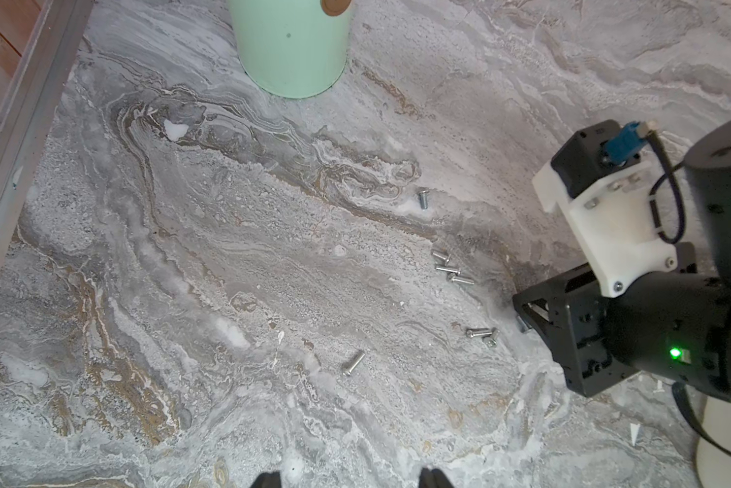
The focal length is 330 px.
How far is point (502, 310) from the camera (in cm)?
30.0
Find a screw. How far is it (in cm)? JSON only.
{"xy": [349, 366], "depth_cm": 27.3}
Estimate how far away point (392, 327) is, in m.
0.288
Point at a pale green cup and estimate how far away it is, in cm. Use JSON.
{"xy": [287, 29], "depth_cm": 24.9}
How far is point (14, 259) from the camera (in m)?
0.266
